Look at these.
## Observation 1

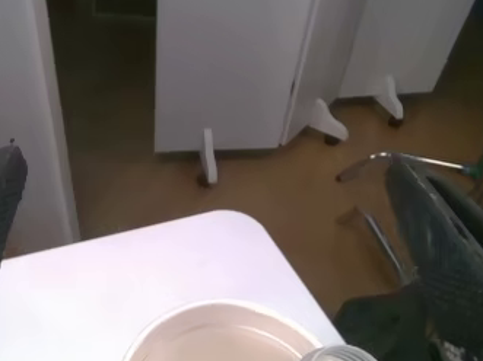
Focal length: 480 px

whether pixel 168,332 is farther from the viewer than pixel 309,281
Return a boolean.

false

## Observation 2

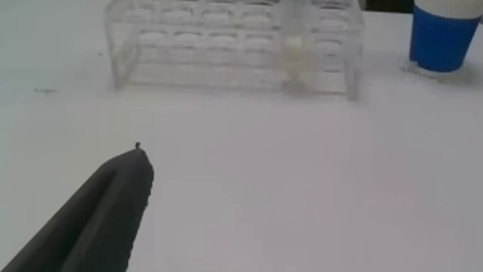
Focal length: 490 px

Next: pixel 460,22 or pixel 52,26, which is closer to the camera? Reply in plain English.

The nearer one is pixel 460,22.

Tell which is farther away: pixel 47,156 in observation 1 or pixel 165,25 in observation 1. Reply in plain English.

It would be pixel 165,25 in observation 1.

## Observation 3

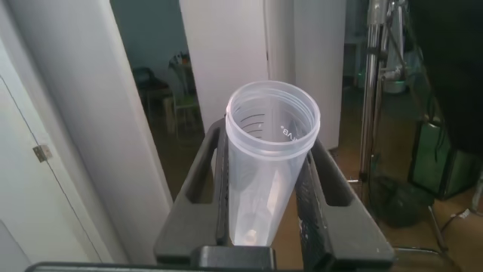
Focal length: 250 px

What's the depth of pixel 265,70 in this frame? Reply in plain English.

It's roughly 1.289 meters from the lens.

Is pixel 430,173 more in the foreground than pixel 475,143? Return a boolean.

false

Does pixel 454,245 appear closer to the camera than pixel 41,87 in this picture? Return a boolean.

false

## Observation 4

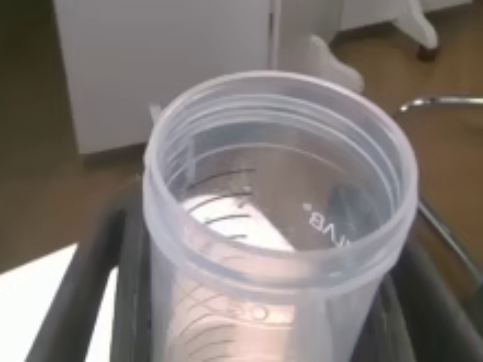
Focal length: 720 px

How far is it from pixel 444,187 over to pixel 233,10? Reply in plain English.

Just about 0.518 meters.

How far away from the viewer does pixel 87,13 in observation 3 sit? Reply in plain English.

0.704 meters or so.

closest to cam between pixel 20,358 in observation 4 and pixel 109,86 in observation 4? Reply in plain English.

Pixel 20,358 in observation 4 is in front.

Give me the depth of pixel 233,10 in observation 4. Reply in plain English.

Maybe 1.349 meters.

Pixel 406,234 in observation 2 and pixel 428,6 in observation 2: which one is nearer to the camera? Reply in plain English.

The closer one is pixel 406,234 in observation 2.

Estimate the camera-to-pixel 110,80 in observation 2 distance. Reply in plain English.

It's 0.514 meters away.

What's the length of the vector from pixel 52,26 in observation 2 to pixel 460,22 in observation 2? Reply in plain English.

Around 0.465 meters, point to point.

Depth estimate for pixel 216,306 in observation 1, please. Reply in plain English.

I'd estimate 0.171 meters.

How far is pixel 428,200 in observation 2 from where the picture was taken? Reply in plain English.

Looks like 0.360 meters.

